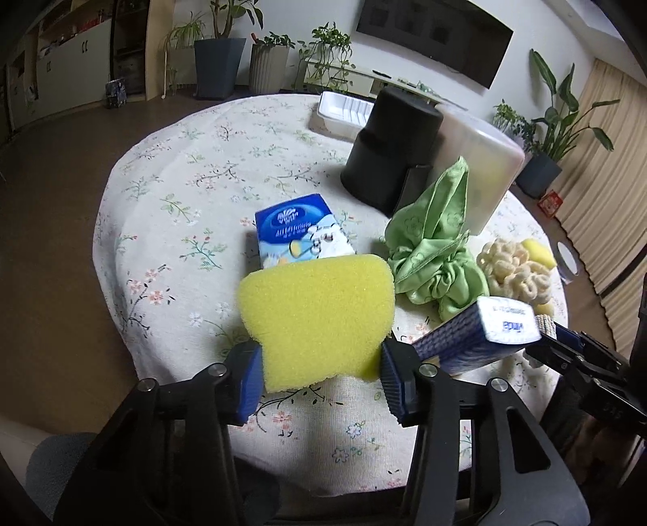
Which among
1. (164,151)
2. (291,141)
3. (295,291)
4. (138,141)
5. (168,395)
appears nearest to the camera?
(168,395)

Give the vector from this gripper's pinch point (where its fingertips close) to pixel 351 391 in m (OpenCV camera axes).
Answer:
(0.018, 0.045, 0.003)

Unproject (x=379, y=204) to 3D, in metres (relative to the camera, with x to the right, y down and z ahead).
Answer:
(0.060, -0.057, 0.251)

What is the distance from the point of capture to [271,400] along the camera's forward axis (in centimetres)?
12.1

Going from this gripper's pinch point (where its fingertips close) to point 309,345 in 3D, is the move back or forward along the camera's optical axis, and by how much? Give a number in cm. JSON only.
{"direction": "back", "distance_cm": 3.3}

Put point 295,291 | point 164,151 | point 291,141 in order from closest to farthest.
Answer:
point 295,291
point 164,151
point 291,141

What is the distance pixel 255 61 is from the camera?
1369 mm

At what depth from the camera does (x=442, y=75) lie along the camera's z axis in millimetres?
1617

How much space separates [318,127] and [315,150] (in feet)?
0.29

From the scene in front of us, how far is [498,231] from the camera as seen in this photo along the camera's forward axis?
11.98 inches

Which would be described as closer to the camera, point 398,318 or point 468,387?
point 468,387

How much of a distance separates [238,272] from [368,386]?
0.378 ft

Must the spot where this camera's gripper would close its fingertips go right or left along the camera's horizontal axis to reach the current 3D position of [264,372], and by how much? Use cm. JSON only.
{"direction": "left", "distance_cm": 2.5}

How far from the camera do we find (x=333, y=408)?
125 millimetres

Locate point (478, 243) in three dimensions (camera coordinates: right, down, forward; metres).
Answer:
(0.195, -0.018, 0.267)

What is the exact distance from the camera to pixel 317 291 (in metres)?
0.10

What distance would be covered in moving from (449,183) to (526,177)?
9.334ft

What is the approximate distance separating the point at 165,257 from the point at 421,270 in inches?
7.29

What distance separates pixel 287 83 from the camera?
1.71m

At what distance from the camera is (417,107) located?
18.2 cm

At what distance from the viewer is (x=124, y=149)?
3.331 feet

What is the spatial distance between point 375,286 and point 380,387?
78mm

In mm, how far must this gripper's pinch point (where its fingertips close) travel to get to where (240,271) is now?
75

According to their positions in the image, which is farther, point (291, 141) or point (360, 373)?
point (291, 141)

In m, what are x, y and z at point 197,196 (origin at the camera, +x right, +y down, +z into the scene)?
(-0.115, -0.057, 0.207)

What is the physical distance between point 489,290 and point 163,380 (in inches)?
9.33

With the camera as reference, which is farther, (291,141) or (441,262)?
(291,141)
